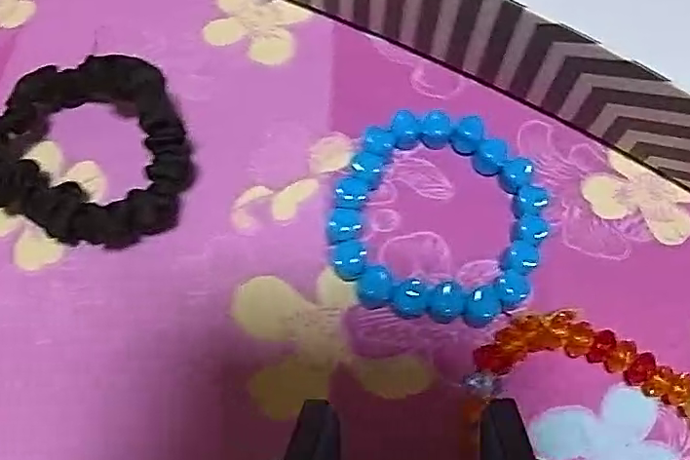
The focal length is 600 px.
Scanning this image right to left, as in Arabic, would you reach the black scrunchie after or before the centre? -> After
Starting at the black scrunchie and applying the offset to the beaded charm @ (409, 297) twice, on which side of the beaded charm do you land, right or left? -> Right
